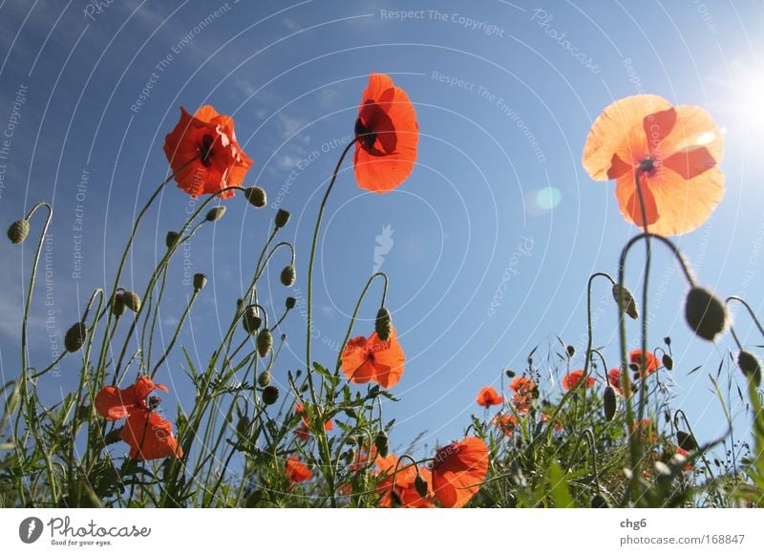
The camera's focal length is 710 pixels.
**Question:** For this image, determine the depth of the poppy seed pod at (705, 313). Use centimetres. Number only.
**Answer:** 25.3

**Question:** For this image, determine the depth of the backlit poppy at (658, 161). Use centimetres. Number only.
**Answer:** 33.0

**Question:** 20 centimetres wide hole, the backlit poppy at (658, 161) pass or not
(Y/N)
**Answer:** Y

**Question:** the poppy seed pod at (705, 313) how wide
Use centimetres. Number only.
**Answer:** 1.4

